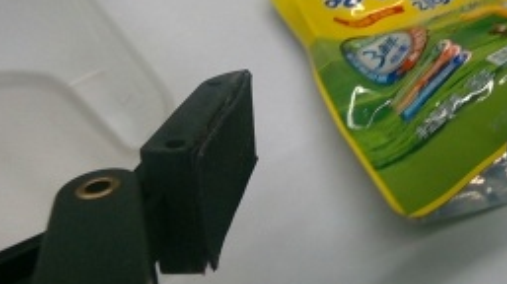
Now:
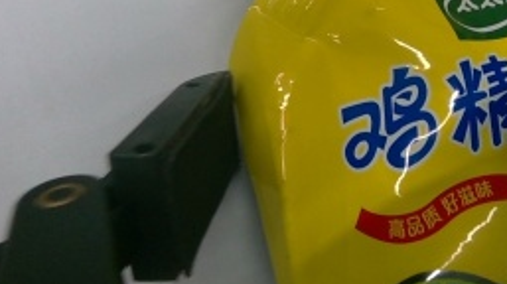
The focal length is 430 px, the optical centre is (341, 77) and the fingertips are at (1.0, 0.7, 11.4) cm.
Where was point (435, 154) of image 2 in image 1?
[364, 1]
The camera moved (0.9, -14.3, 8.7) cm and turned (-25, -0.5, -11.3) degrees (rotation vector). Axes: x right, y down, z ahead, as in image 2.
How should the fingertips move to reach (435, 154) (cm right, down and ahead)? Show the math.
Match in image 1: (364, 1)
Lens distortion: small
Corrected for the turn = (364, 1) rotated by (25, 0.5, 11.3) degrees = (411, -215)
Parallax in y = -215 − 154 = -369 px
Pixels from centre = -215 − 77 = -292 px
Depth = (focal length × move down − pixels from centre × move ahead) ÷ parallax = (430 × (-14.3) − (-292) × 8.7) ÷ (-369) = (-6149 − (-2540.4)) ÷ (-369) = -3608.6 ÷ (-369) = 9.8 cm
Right of the camera = (x − centre x) × depth ÷ focal length = (435 − 341) × 9.8 ÷ 430 = 2.1 cm
Down from the camera = (y − centre y) × depth ÷ focal length = (154 − 77) × 9.8 ÷ 430 = 1.8 cm
Offset = (right, down, depth) − fingertips = (2.1, 1.8, 9.8) − (1.0, 0.7, 11.4) = (1.1, 1.1, -1.6) cm
Between the fingers? yes
